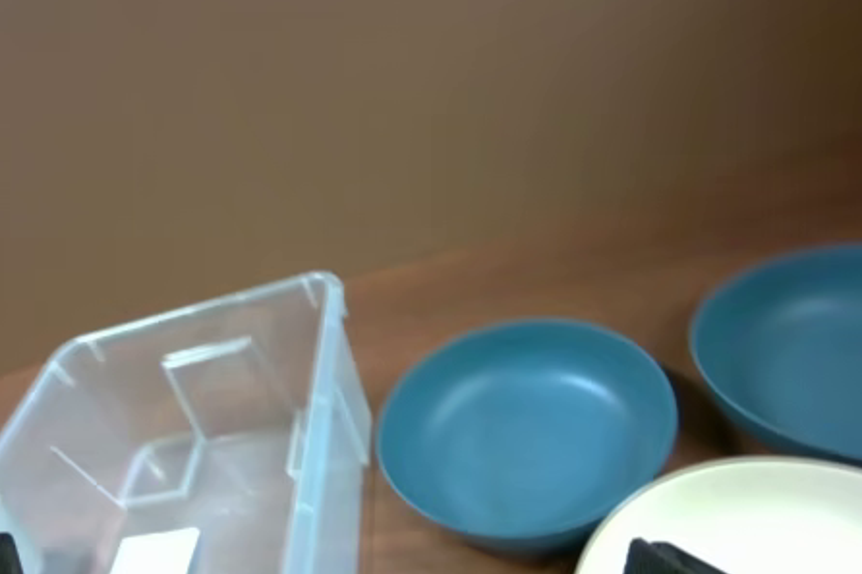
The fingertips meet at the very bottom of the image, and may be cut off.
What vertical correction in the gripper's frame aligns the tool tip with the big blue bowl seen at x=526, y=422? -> down by 19.0cm
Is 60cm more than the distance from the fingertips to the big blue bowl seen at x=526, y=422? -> yes
